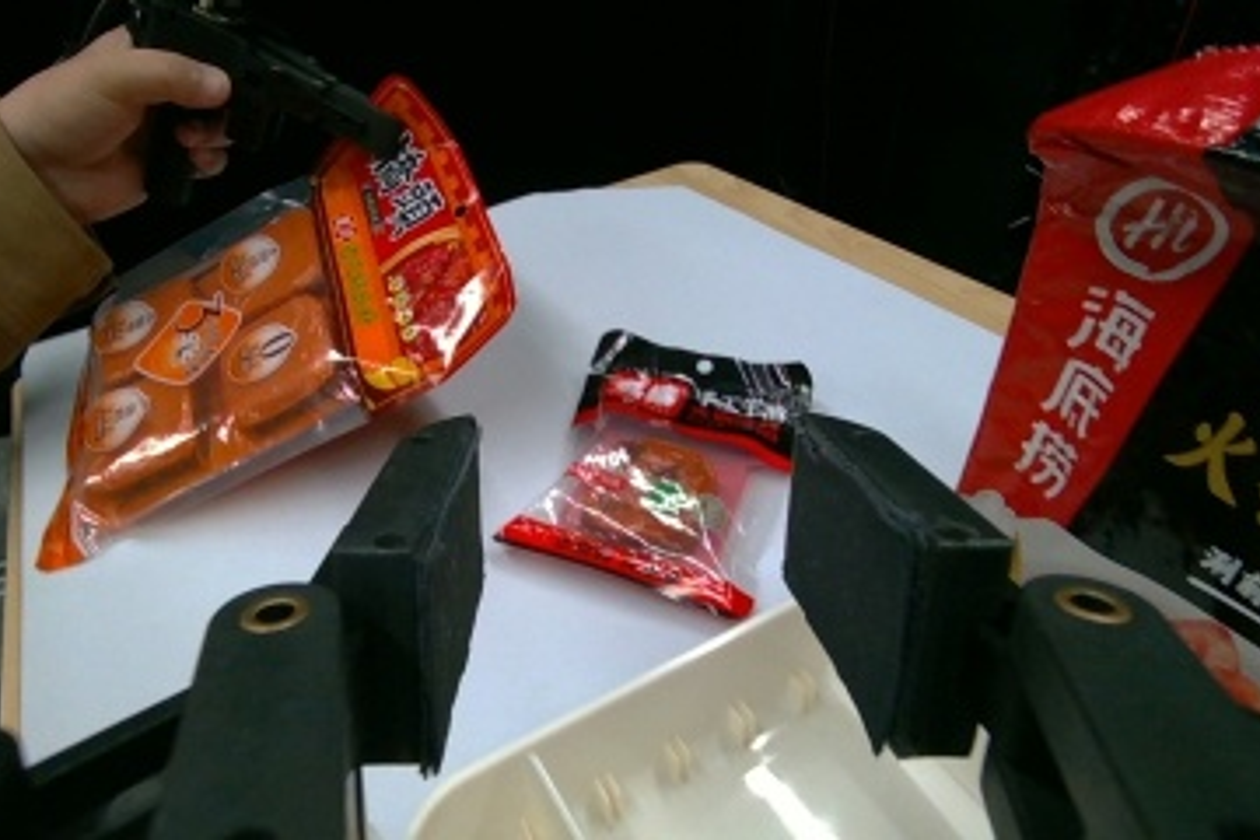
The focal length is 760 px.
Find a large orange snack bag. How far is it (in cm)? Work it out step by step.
Pixel: (313, 309)
Edge pixels: (64, 490), (475, 186)
Size in pixels = sqrt((475 - 64)^2 + (490 - 186)^2) = 511 px
True size: about 25.4 cm
Distance = focal length * true size / size in pixels = 760 * 25.4 / 511 = 37.8 cm
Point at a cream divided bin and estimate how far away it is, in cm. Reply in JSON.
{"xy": [719, 750], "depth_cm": 24.9}
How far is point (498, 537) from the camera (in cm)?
32.6
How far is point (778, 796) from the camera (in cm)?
24.0
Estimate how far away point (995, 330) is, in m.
0.46
